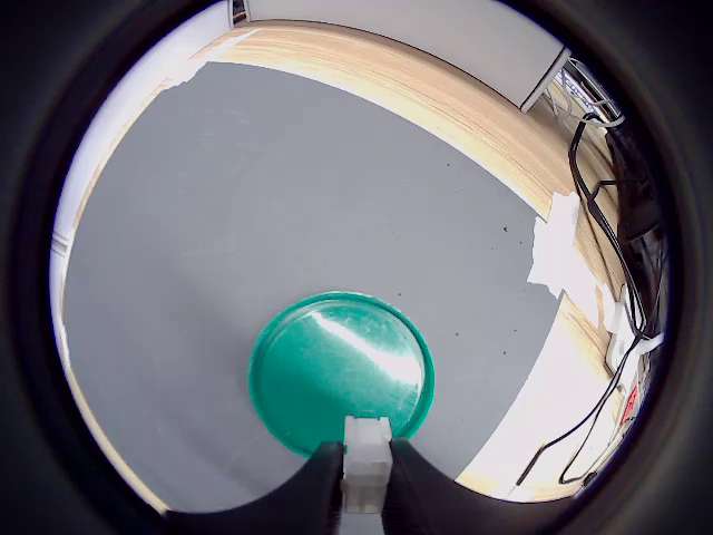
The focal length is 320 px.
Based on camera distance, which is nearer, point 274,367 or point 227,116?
point 274,367

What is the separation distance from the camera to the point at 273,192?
0.15m

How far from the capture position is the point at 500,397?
0.14 metres

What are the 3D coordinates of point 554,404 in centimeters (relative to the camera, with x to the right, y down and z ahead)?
(12.7, 8.3, 14.2)

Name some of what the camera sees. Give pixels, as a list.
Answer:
- white terminal [368, 464]

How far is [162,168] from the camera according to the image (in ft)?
0.51

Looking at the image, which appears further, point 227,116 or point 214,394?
point 227,116

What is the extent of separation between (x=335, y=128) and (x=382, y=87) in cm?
5.2

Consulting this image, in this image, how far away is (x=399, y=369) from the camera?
139 mm

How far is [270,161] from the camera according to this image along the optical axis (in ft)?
0.52

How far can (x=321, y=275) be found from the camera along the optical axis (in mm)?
148

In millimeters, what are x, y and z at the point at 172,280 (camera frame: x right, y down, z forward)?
(-104, 2, 143)

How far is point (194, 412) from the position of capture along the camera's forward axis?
13.1cm

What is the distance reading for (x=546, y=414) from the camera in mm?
140

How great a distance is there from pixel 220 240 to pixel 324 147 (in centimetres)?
7.6

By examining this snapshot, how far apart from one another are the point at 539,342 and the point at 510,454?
0.245 ft

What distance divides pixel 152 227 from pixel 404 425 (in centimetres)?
18.2
